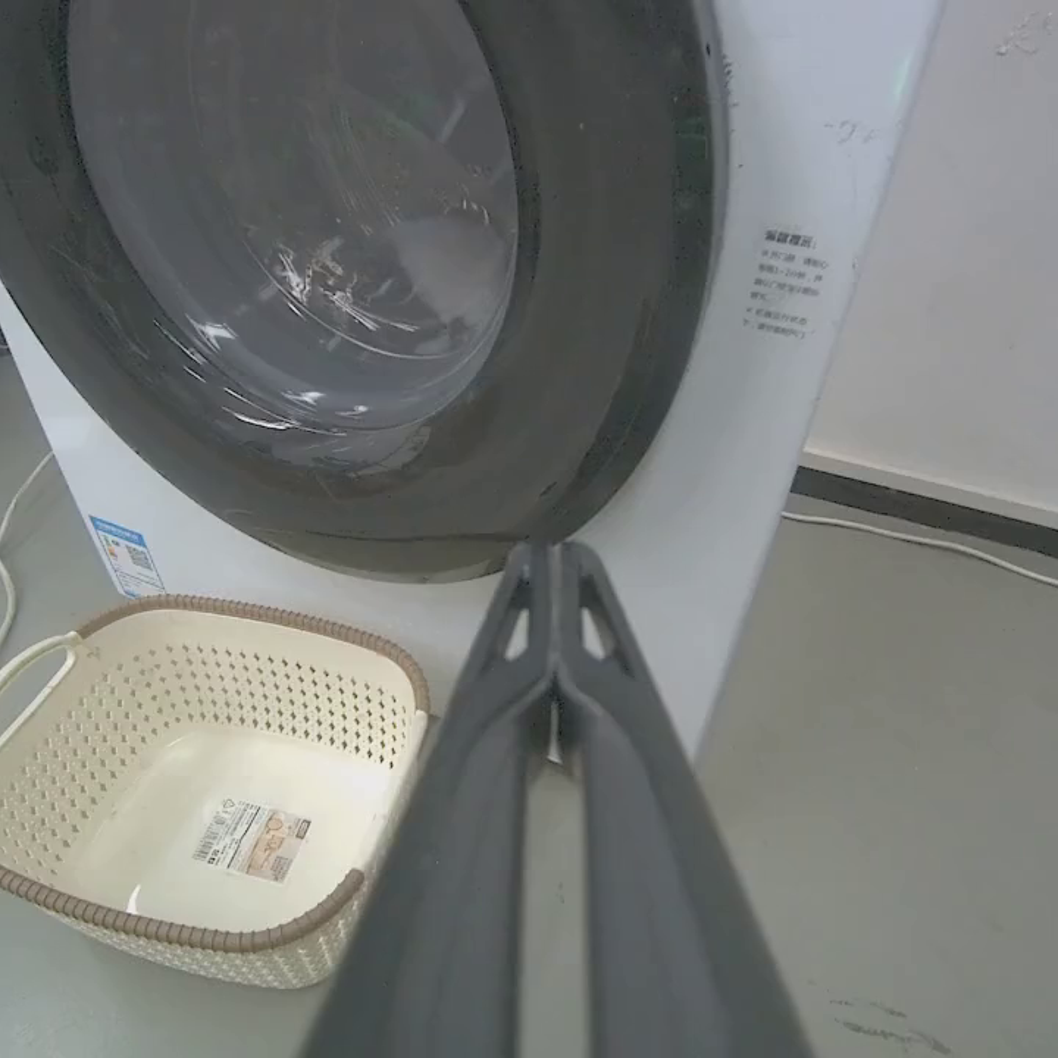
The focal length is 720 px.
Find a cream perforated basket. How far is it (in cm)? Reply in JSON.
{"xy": [178, 803], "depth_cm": 61.2}
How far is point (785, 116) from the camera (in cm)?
28.6
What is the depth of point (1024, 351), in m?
0.78
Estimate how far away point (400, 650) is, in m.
0.56
